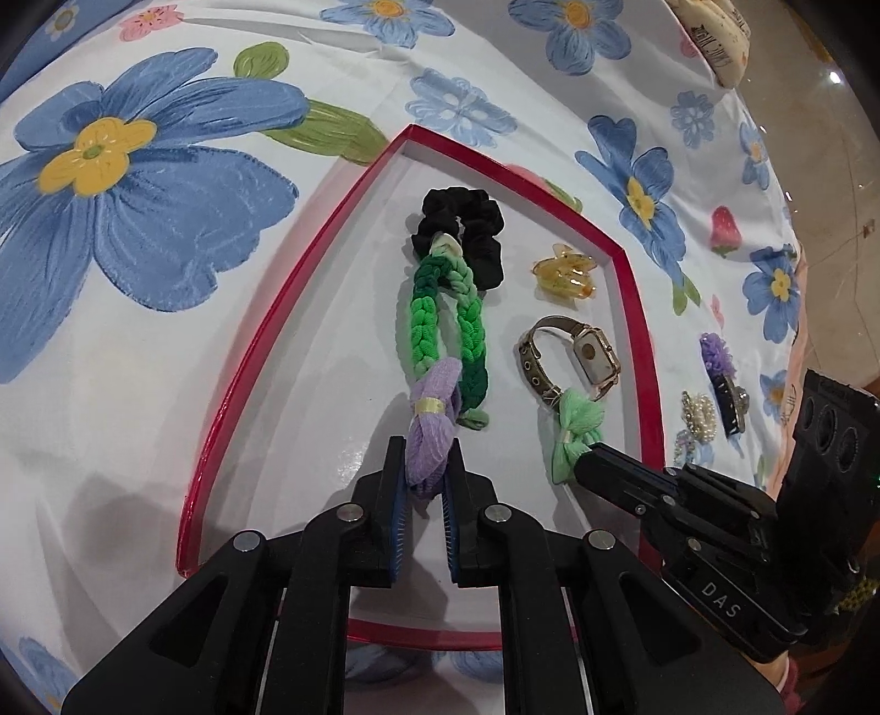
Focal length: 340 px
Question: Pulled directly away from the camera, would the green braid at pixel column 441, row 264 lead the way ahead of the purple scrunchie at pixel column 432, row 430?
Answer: yes

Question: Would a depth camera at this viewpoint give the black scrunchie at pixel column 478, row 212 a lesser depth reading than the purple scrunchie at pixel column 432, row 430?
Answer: no

